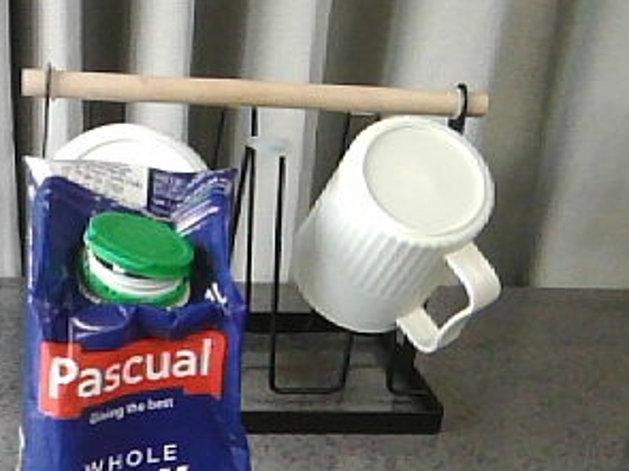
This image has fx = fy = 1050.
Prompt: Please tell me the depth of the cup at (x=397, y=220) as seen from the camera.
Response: ~49.6 cm.

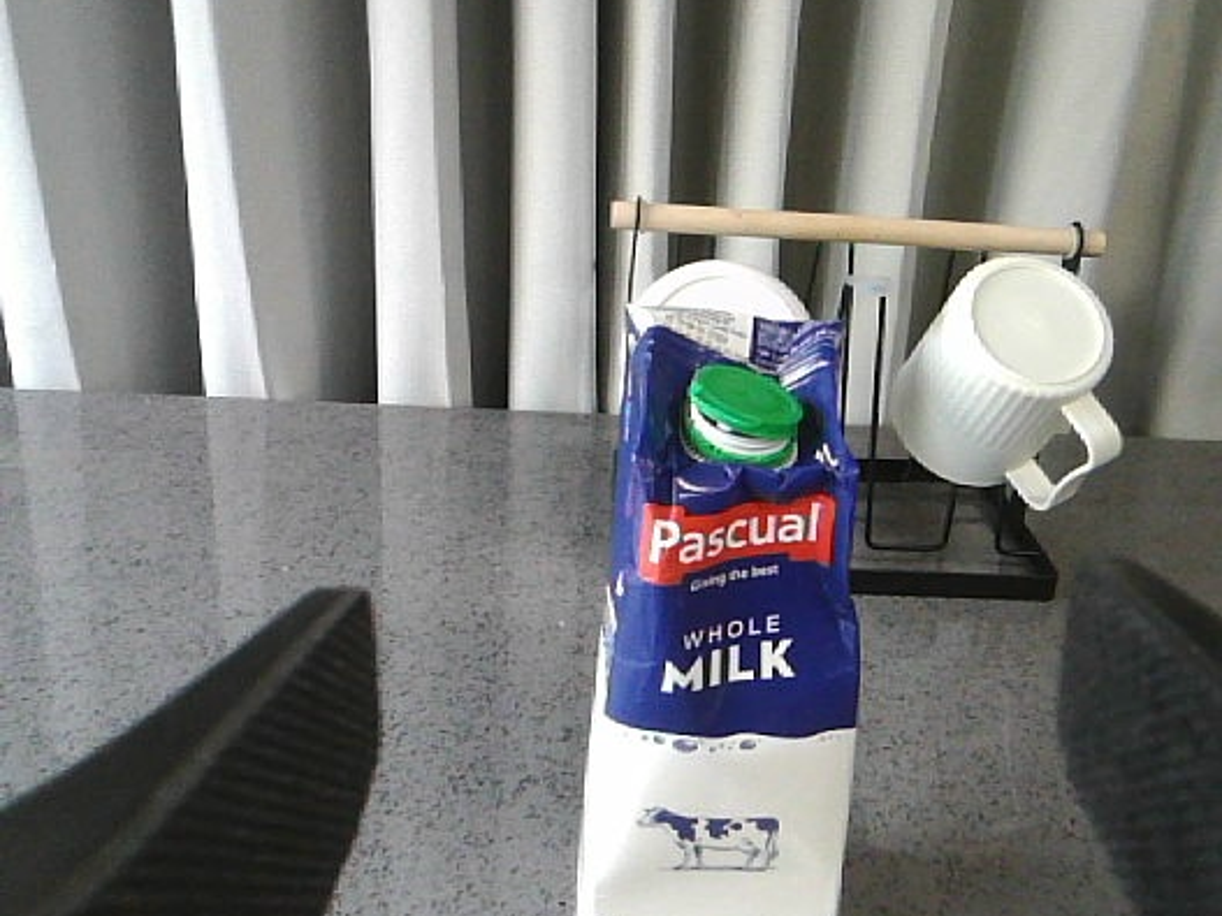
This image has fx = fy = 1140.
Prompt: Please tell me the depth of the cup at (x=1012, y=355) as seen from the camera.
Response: ~50.5 cm.

